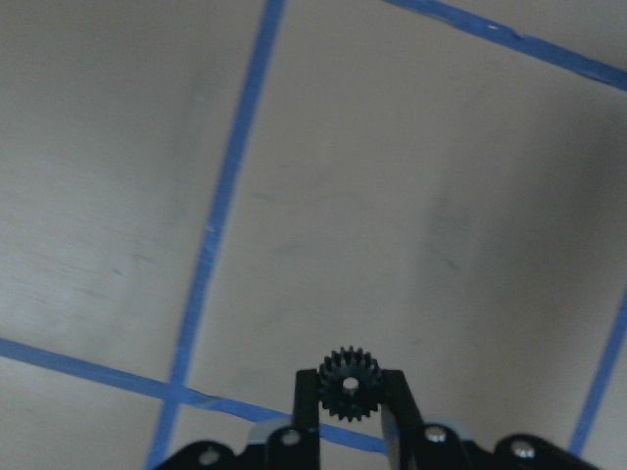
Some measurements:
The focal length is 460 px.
The width across the small toothed wheel works out to 19 mm.
